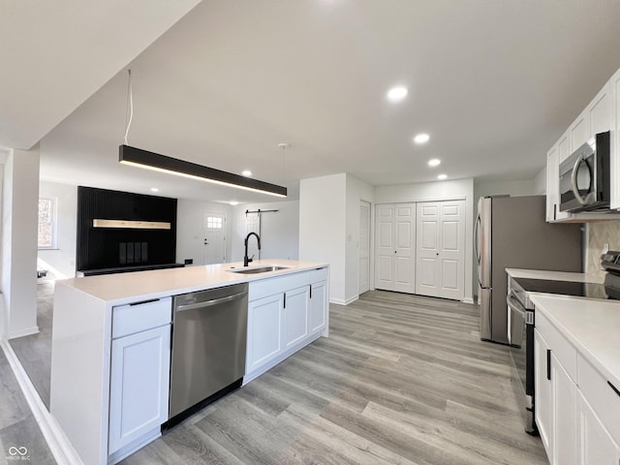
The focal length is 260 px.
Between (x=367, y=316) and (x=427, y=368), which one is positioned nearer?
(x=427, y=368)

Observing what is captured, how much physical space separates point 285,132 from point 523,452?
127 inches

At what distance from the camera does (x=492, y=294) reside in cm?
314

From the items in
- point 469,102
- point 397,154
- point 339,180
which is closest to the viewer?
point 469,102

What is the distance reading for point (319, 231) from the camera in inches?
201

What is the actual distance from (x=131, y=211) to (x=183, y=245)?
1923mm

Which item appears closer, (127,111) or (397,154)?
(127,111)

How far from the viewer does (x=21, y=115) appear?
2.13 metres

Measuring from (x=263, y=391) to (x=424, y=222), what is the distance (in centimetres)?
471

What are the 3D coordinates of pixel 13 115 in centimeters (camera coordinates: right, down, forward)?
(-246, -97, 213)

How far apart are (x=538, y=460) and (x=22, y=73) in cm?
377

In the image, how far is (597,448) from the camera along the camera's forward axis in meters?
0.86

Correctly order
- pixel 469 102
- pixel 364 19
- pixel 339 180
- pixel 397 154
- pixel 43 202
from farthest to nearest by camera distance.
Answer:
pixel 43 202 → pixel 339 180 → pixel 397 154 → pixel 469 102 → pixel 364 19

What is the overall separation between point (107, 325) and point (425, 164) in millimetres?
4288

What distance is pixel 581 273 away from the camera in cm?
269

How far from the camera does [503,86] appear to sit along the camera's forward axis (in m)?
1.97

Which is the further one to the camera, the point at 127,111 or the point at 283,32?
the point at 127,111

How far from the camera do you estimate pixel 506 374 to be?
242cm

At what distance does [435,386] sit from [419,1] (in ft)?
8.87

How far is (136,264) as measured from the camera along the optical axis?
7477mm

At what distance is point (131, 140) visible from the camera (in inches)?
130

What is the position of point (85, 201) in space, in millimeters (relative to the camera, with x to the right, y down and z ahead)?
(-5714, -778, 6555)

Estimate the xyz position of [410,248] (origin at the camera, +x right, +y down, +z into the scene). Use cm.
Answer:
(222, 35, 568)
